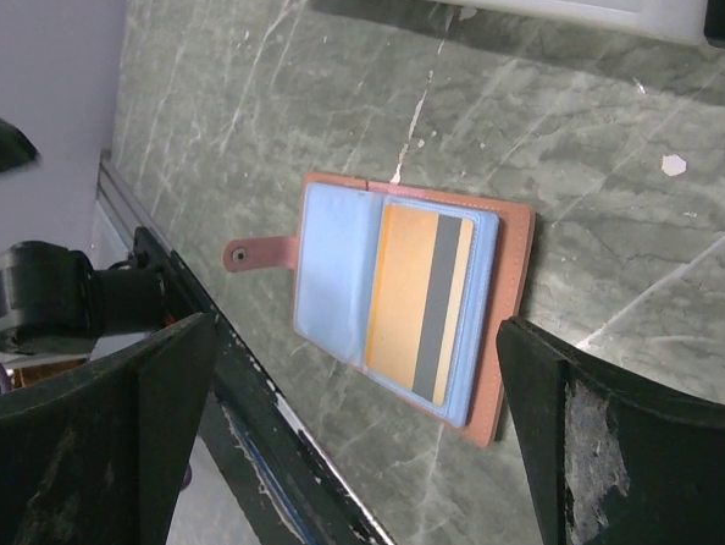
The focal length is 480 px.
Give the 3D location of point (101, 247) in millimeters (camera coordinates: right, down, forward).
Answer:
(-359, -35, 666)

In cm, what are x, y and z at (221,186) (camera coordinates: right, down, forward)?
(-11.5, -7.0, 39.4)

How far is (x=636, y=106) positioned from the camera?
0.16m

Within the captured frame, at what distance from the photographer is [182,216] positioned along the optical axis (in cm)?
46.0

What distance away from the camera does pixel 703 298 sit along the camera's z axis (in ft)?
0.48

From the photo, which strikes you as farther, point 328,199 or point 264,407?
point 264,407

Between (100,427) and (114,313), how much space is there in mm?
375

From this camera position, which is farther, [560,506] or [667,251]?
[667,251]

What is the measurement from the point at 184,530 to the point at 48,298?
0.27 meters

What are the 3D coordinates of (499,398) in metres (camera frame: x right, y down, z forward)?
(0.058, 0.053, 0.200)

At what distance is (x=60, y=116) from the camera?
59.6 cm

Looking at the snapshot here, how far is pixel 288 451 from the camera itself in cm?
33.4

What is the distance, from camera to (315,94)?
11.57 inches

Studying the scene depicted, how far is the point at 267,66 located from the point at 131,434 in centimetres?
29.4

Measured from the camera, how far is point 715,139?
0.469 ft

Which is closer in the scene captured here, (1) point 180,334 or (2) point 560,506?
(2) point 560,506

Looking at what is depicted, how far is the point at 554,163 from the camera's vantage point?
182mm

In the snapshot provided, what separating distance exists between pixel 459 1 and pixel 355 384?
0.20 m

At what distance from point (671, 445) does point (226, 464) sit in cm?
39.0

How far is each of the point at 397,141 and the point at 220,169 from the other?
203 millimetres

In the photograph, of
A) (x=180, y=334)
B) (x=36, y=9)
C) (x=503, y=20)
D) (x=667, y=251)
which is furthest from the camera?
(x=36, y=9)

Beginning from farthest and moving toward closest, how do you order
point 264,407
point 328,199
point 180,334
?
point 264,407 > point 328,199 > point 180,334

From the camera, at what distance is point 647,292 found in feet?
0.52
